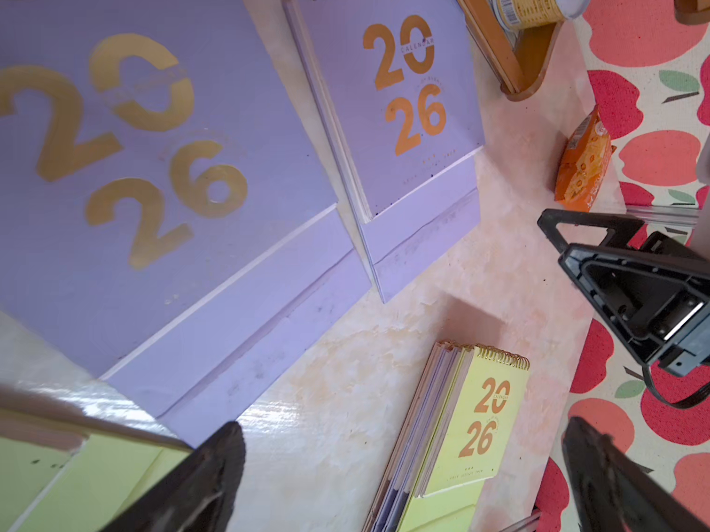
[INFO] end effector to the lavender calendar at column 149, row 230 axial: 8.3 centimetres
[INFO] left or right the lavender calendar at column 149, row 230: left
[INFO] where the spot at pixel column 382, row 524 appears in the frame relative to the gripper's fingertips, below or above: below
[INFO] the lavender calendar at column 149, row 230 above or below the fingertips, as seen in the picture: above
